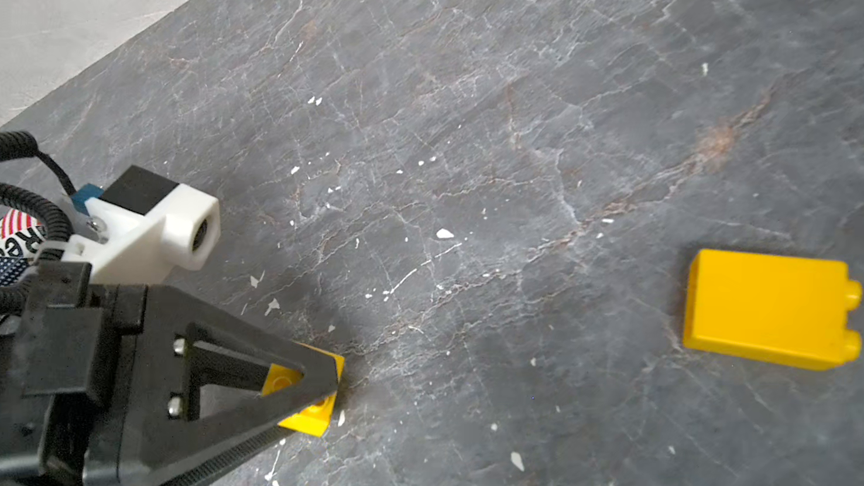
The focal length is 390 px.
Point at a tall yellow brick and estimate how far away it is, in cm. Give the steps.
Pixel: (771, 305)
Edge pixels: (769, 362), (779, 256)
Size in the image = sqrt((779 - 769)^2 + (362 - 256)^2) = 106 px
Physical size: about 3.4 cm
Depth = focal length * physical size / size in the image = 390 * 3.4 / 106 = 12.5 cm
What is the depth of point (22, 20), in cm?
44.0
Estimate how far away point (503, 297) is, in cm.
18.4
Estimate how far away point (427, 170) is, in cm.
22.4
